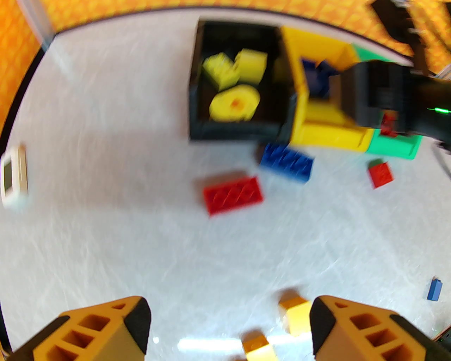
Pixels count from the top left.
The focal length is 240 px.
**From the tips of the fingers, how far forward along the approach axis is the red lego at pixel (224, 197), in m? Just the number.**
0.170

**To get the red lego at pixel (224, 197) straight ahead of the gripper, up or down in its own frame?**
down

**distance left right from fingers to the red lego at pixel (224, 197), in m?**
right 0.013

